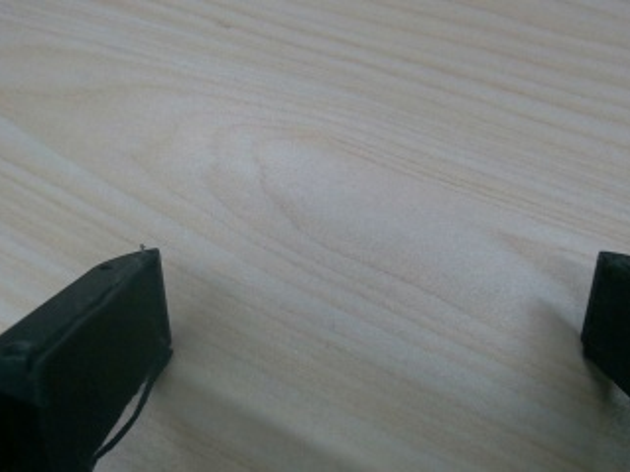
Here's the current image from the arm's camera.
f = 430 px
- Which sits further from the lens, point (373, 52) or point (485, 201)?
= point (373, 52)
- Can you tell how far point (540, 40) is from the camera, in centimetres? Just the number.
= 13.9
- What depth would a depth sensor at the camera report for point (406, 223), in centimetres? Just the number.
= 11.0
- So how far away from us is point (128, 447) in this picture, in centimetres? Just the number.
= 9.0
- I'd like to know the distance between point (540, 40) and point (373, 52). (in centimetres) Just the number.
= 5.7
